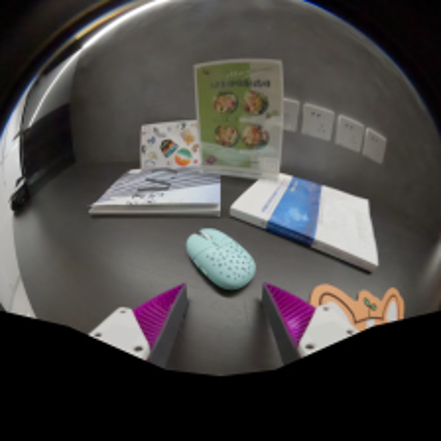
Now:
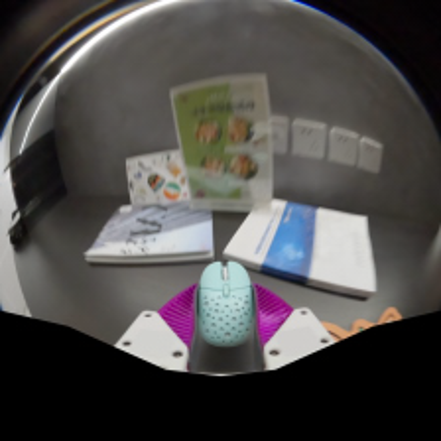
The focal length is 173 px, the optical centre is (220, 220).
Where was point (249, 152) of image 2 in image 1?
[261, 124]
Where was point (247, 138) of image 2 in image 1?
[261, 112]
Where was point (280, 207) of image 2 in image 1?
[286, 180]
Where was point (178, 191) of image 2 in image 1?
[189, 158]
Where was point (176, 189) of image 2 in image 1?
[187, 156]
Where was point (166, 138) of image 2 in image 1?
[183, 109]
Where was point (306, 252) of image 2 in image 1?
[311, 218]
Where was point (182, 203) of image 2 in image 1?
[191, 169]
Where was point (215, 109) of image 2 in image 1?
[232, 83]
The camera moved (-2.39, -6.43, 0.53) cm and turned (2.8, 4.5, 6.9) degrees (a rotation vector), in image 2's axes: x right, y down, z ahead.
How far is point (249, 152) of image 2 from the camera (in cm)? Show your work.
Match in image 1: (261, 124)
Lens distortion: too large to triangulate
Depth by eye ≈ 34.6 cm
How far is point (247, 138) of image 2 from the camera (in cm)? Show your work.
Match in image 1: (261, 112)
Lens distortion: too large to triangulate
Depth by eye ≈ 32.9 cm
